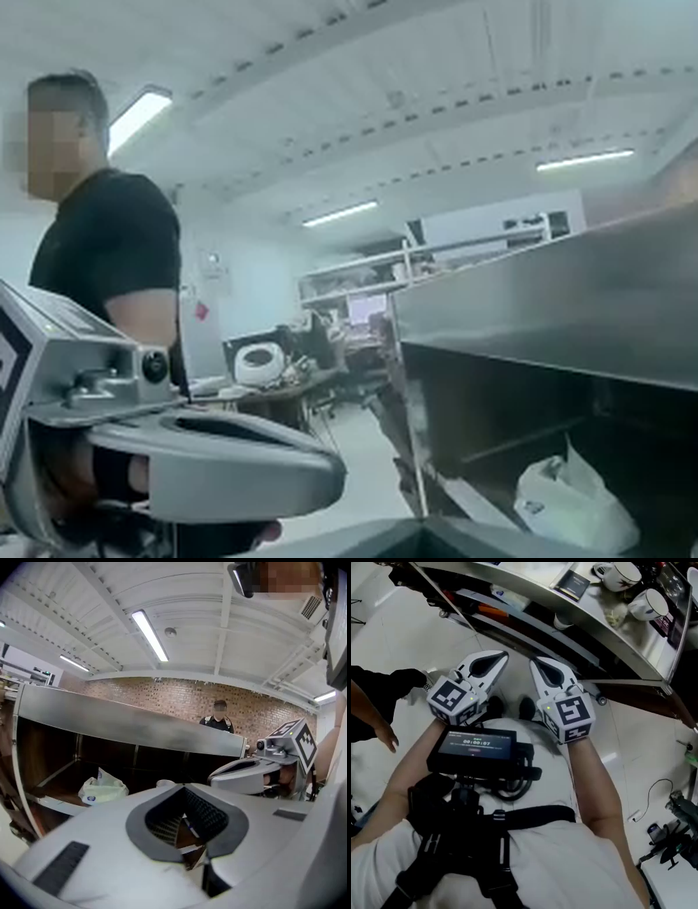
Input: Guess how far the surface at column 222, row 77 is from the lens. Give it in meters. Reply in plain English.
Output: The depth of the surface at column 222, row 77 is 2.29 meters.
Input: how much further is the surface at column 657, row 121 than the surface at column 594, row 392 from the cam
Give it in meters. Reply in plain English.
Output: The front-to-back separation from the surface at column 594, row 392 back to the surface at column 657, row 121 is 2.08 meters.
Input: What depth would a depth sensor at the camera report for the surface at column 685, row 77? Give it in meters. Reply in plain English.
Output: The depth at the surface at column 685, row 77 is 1.91 meters.
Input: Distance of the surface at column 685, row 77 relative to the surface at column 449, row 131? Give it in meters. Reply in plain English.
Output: The surface at column 449, row 131 and the surface at column 685, row 77 are 2.16 meters apart.
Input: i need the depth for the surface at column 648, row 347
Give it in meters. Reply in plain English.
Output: The distance between the lens and the surface at column 648, row 347 is 0.12 meters.
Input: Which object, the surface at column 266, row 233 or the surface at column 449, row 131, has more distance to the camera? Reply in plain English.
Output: Of the surface at column 266, row 233 and the surface at column 449, row 131, the one farther from the camera is the surface at column 266, row 233.
